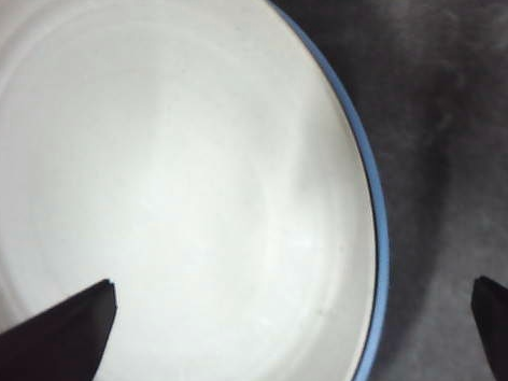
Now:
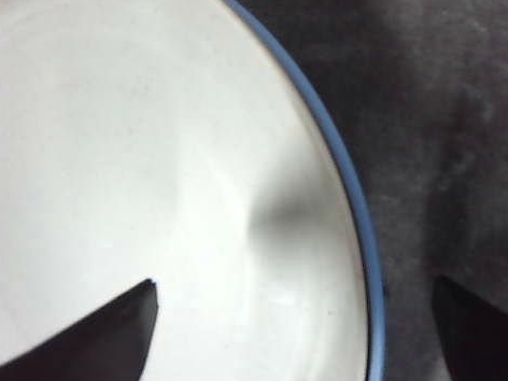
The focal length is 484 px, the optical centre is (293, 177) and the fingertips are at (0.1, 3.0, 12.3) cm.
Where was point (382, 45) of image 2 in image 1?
[377, 32]
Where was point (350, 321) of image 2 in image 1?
[360, 252]
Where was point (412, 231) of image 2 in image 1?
[405, 180]
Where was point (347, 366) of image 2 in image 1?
[357, 291]
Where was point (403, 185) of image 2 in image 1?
[396, 143]
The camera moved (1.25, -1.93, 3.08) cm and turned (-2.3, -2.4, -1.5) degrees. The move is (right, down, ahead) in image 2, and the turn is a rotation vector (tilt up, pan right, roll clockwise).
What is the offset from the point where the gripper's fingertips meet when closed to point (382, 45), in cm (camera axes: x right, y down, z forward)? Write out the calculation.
Match in image 1: (377, 32)
Lens distortion: small
Without the rotation = (377, 32) rotated by (2.3, 2.4, 1.5) degrees = (403, 12)
Shift in y = 12 - 45 = -33 px
Pixels from centre = 12 - 177 = -165 px
Depth = (focal length * move down - pixels from centre * move ahead) / shift = (484 * (-1.93) - (-165) * 3.08) / (-33) = (-934.12 - (-508.2)) / (-33) = -425.92 / (-33) = 12.9 cm
Right of the camera = (x - centre x) * depth / focal length = (382 - 293) * 12.9 / 484 = 2.4 cm
Down from the camera = (y - centre y) * depth / focal length = (45 - 177) * 12.9 / 484 = -3.5 cm
From the fingertips = (right, down, depth) - fingertips = (2.4, -3.5, 12.9) - (0.1, 3.0, 12.3) = (2.3, -6.5, 0.6) cm
Between the fingers? no
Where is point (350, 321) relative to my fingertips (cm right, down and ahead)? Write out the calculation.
Match in image 1: (360, 252)
Lens distortion: small
Without the rotation = (360, 252) rotated by (2.3, 2.4, 1.5) degrees = (379, 235)
Shift in y = 235 - 321 = -86 px
Pixels from centre = 235 - 177 = 58 px
Depth = (focal length * move down - pixels from centre * move ahead) / shift = (484 * (-1.93) - 58 * 3.08) / (-86) = (-934.12 - 178.64) / (-86) = -1112.76 / (-86) = 12.9 cm
Right of the camera = (x - centre x) * depth / focal length = (350 - 293) * 12.9 / 484 = 1.5 cm
Down from the camera = (y - centre y) * depth / focal length = (321 - 177) * 12.9 / 484 = 3.8 cm
From the fingertips = (right, down, depth) - fingertips = (1.5, 3.8, 12.9) - (0.1, 3.0, 12.3) = (1.4, 0.8, 0.6) cm
Between the fingers? maybe
